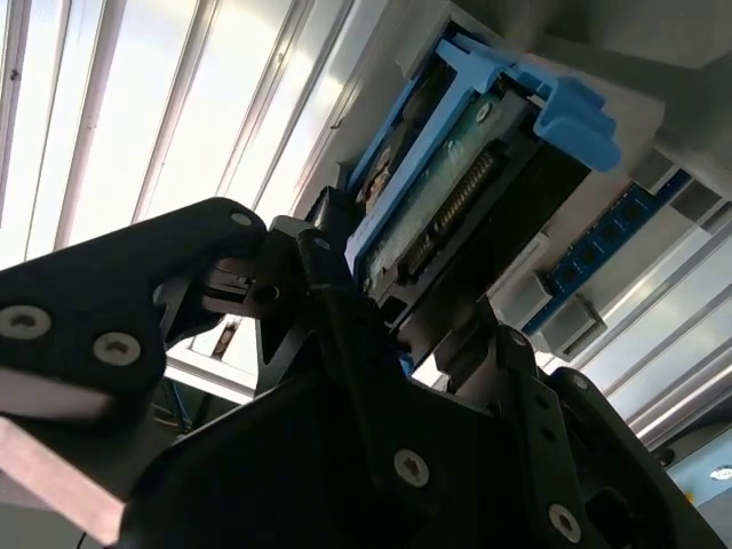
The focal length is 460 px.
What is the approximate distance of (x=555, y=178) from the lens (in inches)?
3.87

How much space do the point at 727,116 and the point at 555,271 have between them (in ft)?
0.600

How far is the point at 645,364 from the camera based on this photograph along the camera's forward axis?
1.108 ft

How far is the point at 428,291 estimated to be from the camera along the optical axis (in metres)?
0.115

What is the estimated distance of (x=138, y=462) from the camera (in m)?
0.061

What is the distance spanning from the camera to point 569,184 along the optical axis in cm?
9.9

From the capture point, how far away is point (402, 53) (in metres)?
0.216

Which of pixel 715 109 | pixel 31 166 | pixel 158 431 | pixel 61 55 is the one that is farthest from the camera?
pixel 31 166

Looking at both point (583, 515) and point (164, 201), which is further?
point (164, 201)

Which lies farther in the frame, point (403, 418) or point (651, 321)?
point (651, 321)

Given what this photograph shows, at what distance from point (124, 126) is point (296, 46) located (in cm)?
10.7

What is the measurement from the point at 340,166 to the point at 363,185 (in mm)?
66

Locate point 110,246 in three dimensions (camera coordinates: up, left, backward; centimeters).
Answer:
(0.5, 4.5, -8.0)

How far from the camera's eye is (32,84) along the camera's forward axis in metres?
0.238

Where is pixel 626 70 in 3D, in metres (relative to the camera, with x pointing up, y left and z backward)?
(0.064, -0.083, -0.142)

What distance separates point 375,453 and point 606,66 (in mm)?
155

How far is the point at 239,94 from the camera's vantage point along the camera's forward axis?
9.43 inches

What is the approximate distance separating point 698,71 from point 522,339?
8.1 centimetres

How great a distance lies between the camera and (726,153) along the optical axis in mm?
105

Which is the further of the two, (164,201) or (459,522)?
(164,201)

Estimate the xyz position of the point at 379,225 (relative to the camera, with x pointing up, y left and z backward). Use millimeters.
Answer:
(15, -5, -142)

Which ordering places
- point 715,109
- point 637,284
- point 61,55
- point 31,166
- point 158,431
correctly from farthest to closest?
point 637,284
point 31,166
point 61,55
point 715,109
point 158,431

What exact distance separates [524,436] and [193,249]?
0.071m
